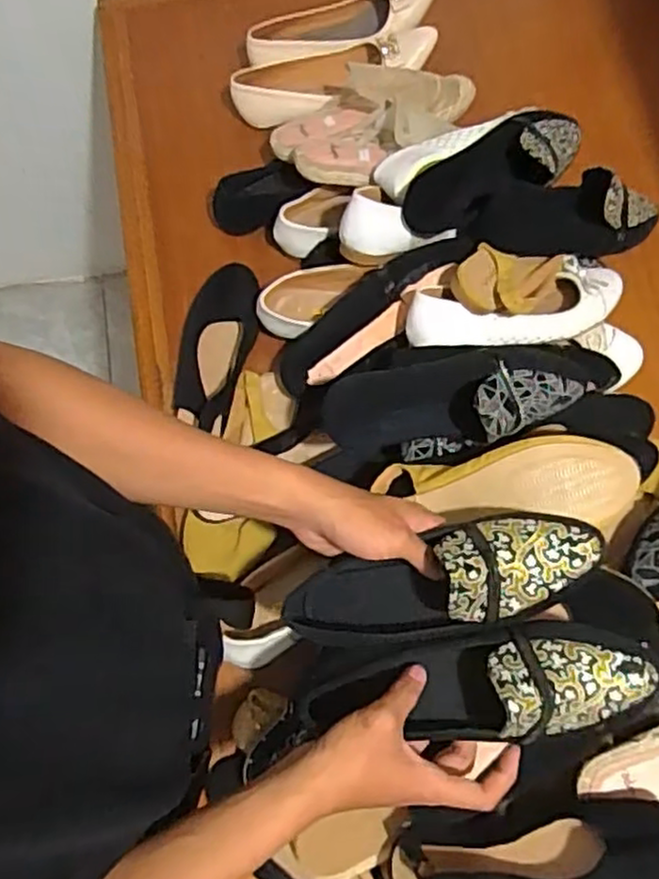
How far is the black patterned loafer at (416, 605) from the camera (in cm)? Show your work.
Edge pixels: (283, 620), (603, 544)
Real span ≈ 24.6 cm
Apparent span = √((603 - 283)² + (620 - 544)²) = 329 px
Focal length ≈ 710 px
Depth = focal length × real span / apparent span = 710 × 24.6 / 329 = 53.1 cm
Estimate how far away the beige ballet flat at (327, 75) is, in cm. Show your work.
Edge pixels: (229, 95), (434, 47)
Real span ≈ 25.7 cm
Apparent span = √((434 - 229)² + (95 - 47)²) = 211 px
Depth = focal length × real span / apparent span = 710 × 25.7 / 211 = 86.5 cm
